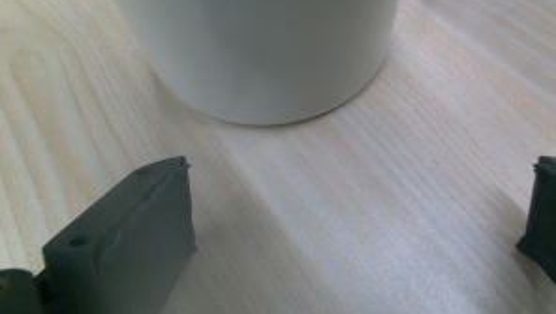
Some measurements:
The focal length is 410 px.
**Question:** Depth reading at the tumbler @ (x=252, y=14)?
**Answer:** 84 mm

